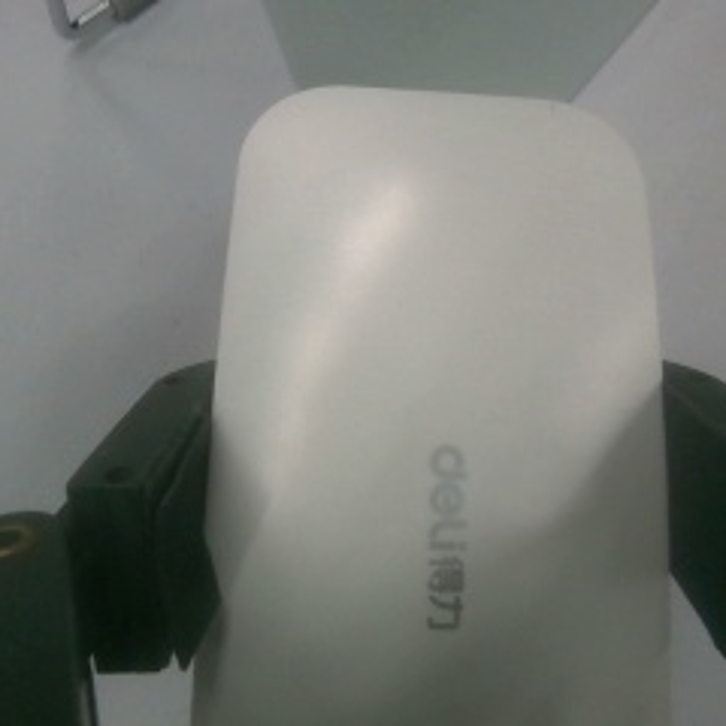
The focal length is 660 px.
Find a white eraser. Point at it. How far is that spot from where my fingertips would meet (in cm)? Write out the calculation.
Where the fingertips would meet: pixel (422, 407), depth ≈ 11.4 cm
White eraser: pixel (440, 527), depth ≈ 8.1 cm
Ahead = object depth − fingertip depth = 8.1 − 11.4 = -3.3 cm
Right of the fingertips ≈ -0.1 cm
Down from the fingertips ≈ 1.3 cm
Straight-line distance = √(ahead² + right² + down²) = √((-3.3)² + (-0.1)² + 1.3²) = 3.5 cm
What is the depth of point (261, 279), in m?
0.089
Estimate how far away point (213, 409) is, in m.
0.087
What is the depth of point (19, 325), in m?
0.175
